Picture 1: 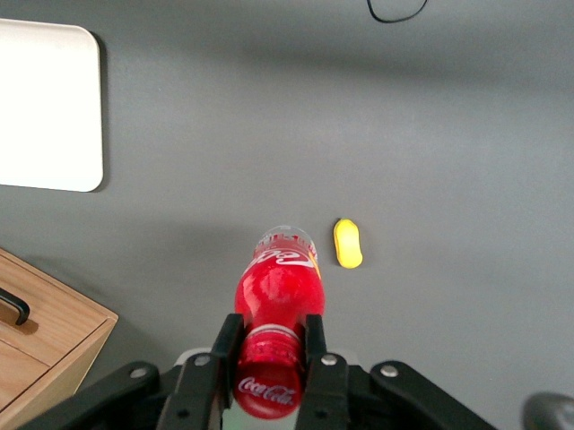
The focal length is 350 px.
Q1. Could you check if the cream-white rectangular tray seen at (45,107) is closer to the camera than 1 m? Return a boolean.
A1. true

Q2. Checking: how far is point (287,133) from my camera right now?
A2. about 0.584 m

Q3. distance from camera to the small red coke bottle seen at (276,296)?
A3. about 0.155 m

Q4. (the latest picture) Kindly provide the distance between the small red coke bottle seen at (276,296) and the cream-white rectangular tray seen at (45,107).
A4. about 0.629 m

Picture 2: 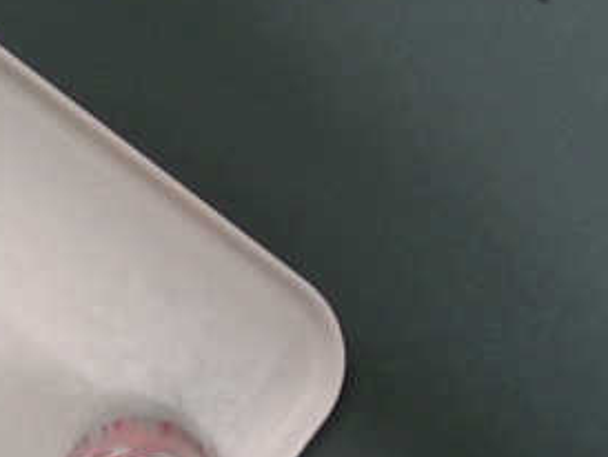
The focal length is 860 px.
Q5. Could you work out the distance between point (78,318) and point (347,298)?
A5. about 0.099 m

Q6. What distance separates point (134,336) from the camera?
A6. about 0.302 m

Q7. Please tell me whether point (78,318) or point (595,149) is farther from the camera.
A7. point (595,149)

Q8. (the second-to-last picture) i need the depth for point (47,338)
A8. about 0.527 m

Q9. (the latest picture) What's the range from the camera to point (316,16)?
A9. about 0.330 m

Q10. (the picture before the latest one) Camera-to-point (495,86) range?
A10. about 0.564 m

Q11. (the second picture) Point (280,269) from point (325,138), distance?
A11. about 0.052 m

